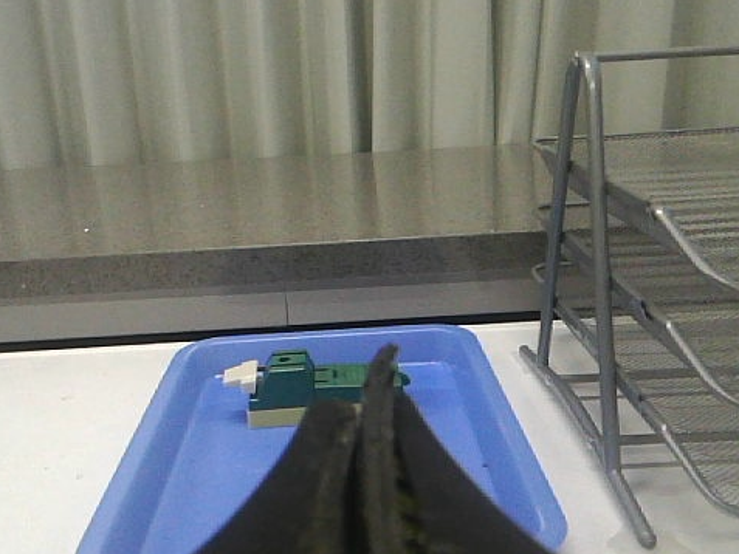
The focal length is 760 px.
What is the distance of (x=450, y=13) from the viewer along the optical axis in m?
1.134

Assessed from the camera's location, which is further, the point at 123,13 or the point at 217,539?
the point at 123,13

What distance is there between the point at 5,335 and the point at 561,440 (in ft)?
1.779

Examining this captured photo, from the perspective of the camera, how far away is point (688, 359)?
15.31 inches

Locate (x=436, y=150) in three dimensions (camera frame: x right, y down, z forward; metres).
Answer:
(0.106, -0.201, 1.211)

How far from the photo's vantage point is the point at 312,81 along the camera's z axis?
3.915 feet

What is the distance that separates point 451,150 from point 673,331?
84.0 centimetres

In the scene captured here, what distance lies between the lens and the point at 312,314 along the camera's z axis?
2.522 ft

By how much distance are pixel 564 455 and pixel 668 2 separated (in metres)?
0.843

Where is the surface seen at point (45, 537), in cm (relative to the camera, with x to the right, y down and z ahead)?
(-19.8, 16.0, 46.7)

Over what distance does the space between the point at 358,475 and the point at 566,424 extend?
0.502 m

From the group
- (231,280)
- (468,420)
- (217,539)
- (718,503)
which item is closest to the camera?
(217,539)

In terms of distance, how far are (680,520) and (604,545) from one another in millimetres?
54

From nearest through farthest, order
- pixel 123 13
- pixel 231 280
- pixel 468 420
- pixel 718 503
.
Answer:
pixel 718 503, pixel 468 420, pixel 231 280, pixel 123 13

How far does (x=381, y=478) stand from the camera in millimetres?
91

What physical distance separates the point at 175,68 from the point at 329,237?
548 millimetres

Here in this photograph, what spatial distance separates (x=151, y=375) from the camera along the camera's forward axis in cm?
68.6

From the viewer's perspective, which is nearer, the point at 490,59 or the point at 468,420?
the point at 468,420

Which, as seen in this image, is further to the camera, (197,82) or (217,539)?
(197,82)

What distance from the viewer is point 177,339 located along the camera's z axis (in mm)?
766

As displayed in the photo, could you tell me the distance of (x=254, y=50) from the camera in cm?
115.3

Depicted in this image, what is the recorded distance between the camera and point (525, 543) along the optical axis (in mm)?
77

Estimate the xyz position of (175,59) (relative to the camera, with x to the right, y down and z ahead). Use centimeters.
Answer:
(-29.3, -32.9, 114.6)
